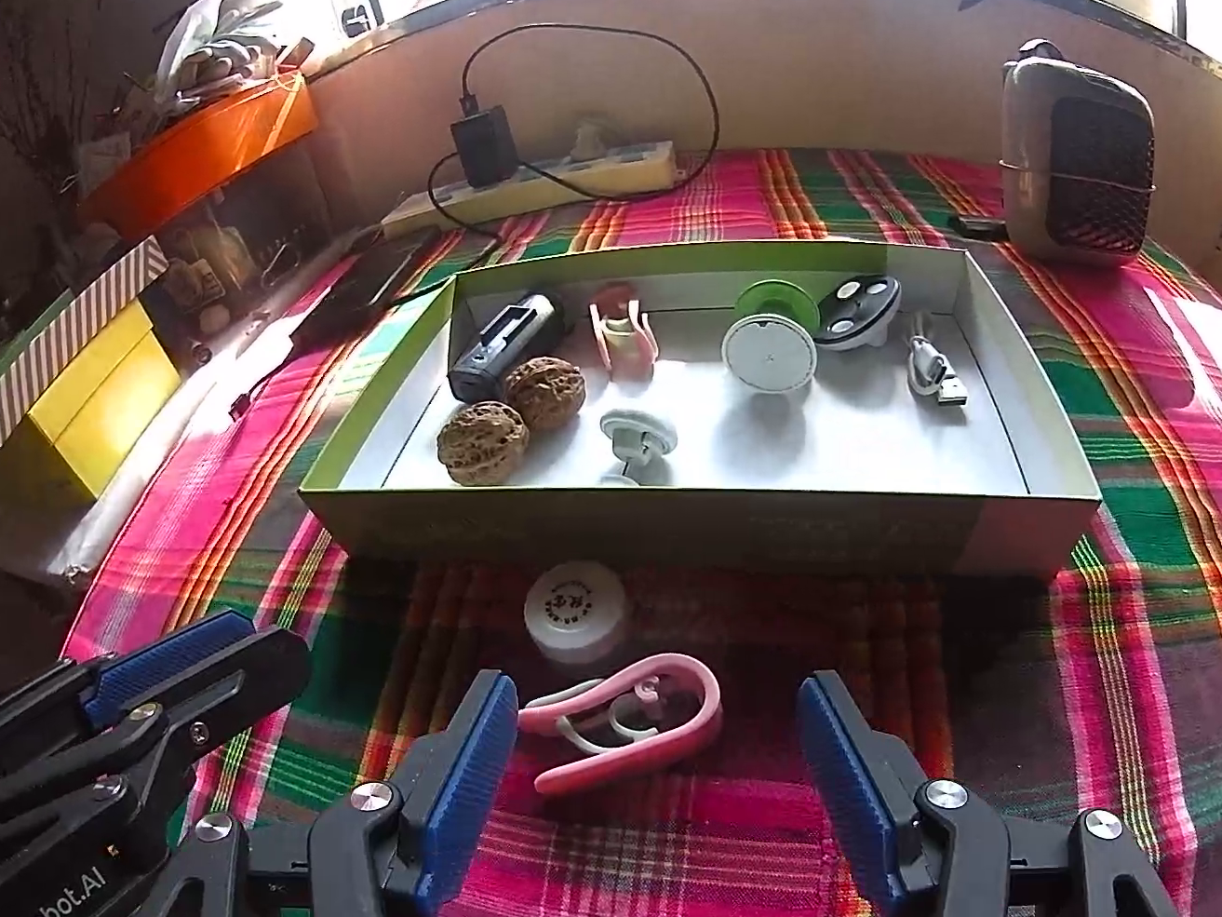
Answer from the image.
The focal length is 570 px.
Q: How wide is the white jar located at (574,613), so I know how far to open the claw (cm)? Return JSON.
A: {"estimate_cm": 2.7}
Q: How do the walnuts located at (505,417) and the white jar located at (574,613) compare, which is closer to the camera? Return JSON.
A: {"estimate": "white jar"}
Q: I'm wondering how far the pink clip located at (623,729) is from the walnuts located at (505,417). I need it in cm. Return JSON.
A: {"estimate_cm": 11.1}
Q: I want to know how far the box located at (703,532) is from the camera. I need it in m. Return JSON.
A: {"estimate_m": 0.149}
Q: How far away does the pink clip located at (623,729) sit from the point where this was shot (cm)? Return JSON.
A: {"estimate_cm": 12.7}
